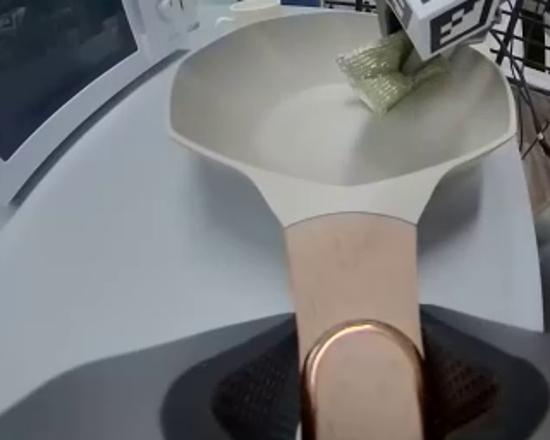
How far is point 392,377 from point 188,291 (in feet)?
0.523

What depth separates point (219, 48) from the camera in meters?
0.250

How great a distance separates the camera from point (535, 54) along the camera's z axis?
4.806 ft

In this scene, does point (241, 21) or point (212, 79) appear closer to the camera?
point (212, 79)

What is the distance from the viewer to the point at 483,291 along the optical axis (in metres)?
0.149

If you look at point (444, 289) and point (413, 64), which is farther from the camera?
point (413, 64)

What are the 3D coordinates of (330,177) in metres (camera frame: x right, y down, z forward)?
(0.052, -0.039, 0.236)

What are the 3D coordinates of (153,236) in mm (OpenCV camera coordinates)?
(-109, 16, 236)

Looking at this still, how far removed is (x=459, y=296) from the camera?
153 mm

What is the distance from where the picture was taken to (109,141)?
33.4 cm

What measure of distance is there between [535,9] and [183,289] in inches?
168.88

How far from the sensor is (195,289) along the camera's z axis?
0.203 meters

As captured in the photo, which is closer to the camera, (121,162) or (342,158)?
(342,158)

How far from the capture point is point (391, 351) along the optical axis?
0.290ft

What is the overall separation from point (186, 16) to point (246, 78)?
1.444 ft

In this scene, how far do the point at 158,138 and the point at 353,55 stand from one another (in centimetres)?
25.4

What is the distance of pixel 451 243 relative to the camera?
0.572 ft
